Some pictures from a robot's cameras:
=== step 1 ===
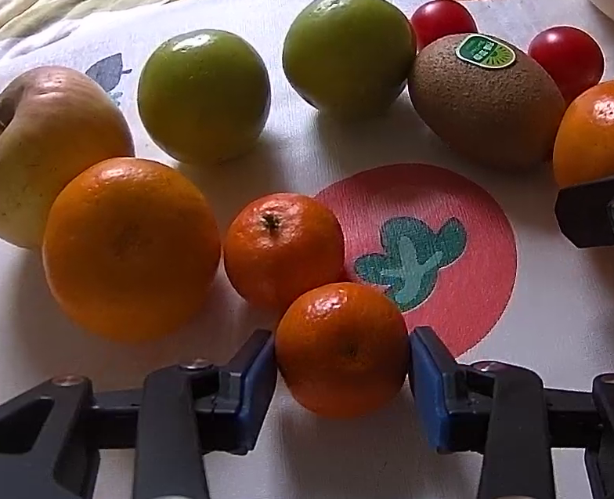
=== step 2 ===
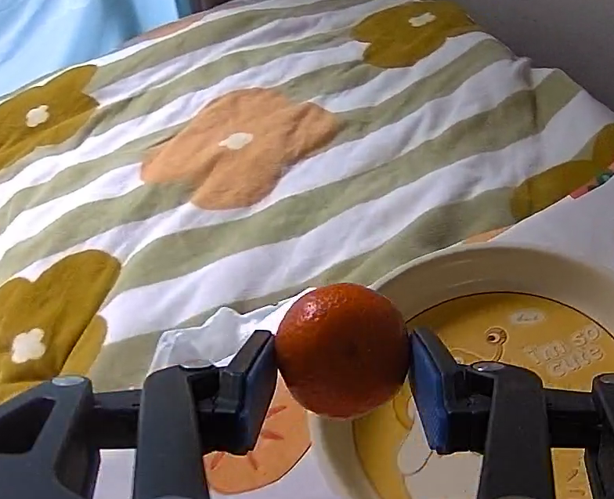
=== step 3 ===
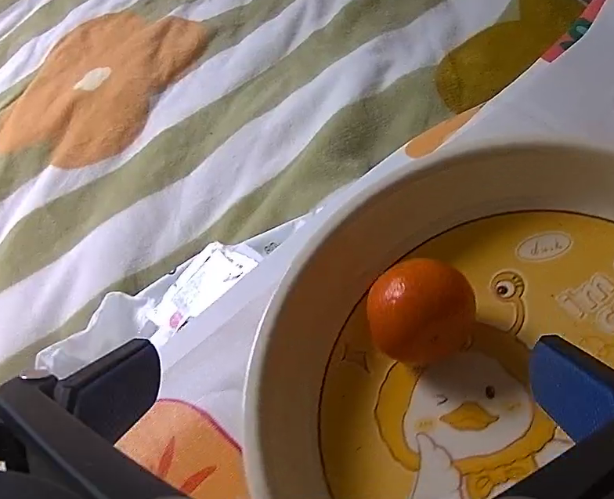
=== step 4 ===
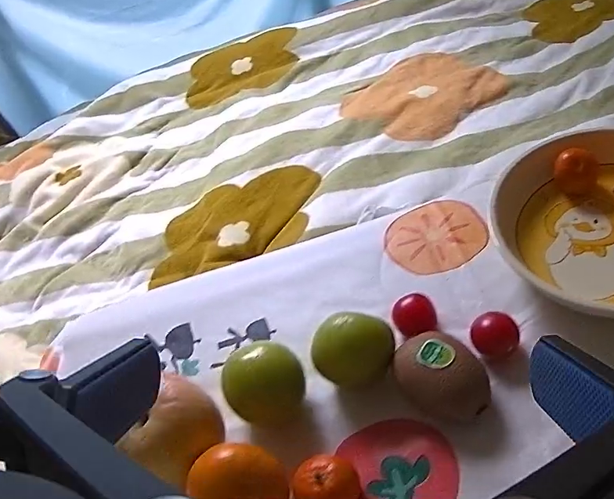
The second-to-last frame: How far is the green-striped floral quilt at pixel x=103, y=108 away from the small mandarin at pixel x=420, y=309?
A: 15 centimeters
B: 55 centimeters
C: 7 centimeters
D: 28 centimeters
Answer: B: 55 centimeters
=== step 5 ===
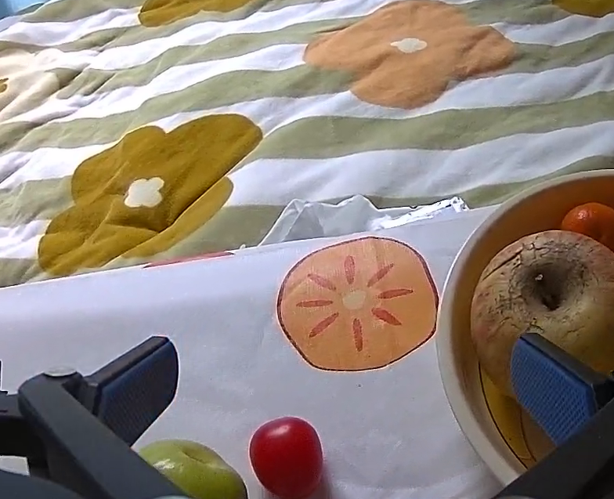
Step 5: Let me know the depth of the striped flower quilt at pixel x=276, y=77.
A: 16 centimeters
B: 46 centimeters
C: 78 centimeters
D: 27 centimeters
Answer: C: 78 centimeters
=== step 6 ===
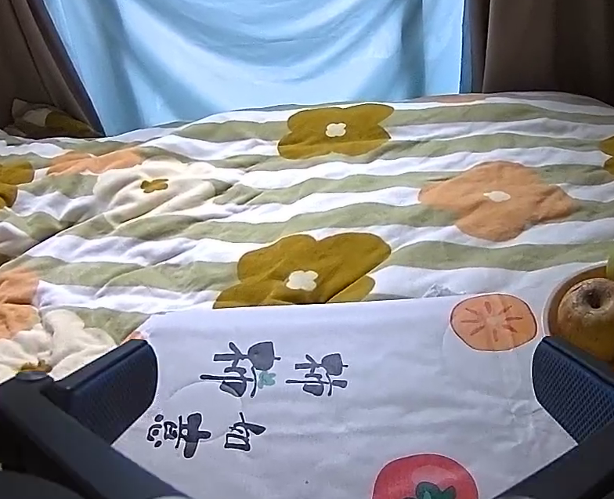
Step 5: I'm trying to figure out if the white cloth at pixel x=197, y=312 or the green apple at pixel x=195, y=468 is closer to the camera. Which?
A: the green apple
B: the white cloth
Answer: A: the green apple
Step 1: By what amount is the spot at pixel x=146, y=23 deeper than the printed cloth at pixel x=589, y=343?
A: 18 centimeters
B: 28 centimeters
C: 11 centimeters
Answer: A: 18 centimeters
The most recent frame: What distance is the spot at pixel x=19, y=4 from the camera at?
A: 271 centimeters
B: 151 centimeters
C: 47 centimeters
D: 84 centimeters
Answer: B: 151 centimeters
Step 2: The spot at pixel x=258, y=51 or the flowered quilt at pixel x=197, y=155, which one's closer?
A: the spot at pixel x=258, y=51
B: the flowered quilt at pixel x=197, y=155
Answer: B: the flowered quilt at pixel x=197, y=155
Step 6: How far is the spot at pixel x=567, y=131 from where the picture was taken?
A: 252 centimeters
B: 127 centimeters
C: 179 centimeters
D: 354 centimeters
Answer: B: 127 centimeters
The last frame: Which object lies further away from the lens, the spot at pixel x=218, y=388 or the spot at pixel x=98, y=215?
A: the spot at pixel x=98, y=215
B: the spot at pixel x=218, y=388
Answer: A: the spot at pixel x=98, y=215
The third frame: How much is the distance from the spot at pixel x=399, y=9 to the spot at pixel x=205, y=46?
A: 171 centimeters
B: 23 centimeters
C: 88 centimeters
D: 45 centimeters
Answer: B: 23 centimeters
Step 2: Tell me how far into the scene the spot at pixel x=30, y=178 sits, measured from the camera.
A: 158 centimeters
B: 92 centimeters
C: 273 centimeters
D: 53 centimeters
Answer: B: 92 centimeters
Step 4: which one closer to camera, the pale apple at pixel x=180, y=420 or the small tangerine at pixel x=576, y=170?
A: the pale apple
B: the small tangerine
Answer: A: the pale apple
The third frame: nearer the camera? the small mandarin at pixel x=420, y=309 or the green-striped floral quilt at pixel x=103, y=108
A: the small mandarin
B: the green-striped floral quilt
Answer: A: the small mandarin
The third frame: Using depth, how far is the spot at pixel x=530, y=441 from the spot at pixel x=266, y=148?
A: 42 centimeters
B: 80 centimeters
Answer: A: 42 centimeters
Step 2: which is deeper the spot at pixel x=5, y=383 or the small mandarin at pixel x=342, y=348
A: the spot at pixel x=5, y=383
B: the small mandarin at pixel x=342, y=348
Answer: A: the spot at pixel x=5, y=383
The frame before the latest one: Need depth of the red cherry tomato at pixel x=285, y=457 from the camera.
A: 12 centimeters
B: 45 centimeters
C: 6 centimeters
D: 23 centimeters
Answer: D: 23 centimeters
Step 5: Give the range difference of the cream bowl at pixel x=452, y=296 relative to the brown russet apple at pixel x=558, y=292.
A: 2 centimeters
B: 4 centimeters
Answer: B: 4 centimeters
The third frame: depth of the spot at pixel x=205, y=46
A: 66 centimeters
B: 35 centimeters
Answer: A: 66 centimeters
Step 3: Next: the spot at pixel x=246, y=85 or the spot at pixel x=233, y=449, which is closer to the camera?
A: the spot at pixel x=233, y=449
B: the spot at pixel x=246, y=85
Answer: A: the spot at pixel x=233, y=449
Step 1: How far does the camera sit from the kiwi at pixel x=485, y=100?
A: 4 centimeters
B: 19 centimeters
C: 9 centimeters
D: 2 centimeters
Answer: B: 19 centimeters
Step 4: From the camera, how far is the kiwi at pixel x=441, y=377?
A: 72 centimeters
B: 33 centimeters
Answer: B: 33 centimeters
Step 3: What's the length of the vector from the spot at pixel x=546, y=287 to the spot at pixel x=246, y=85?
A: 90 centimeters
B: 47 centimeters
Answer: B: 47 centimeters
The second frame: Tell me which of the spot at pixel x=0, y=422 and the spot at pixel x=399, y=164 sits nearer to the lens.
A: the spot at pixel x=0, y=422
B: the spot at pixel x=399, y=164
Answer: A: the spot at pixel x=0, y=422
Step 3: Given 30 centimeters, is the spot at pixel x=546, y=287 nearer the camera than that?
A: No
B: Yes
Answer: B: Yes
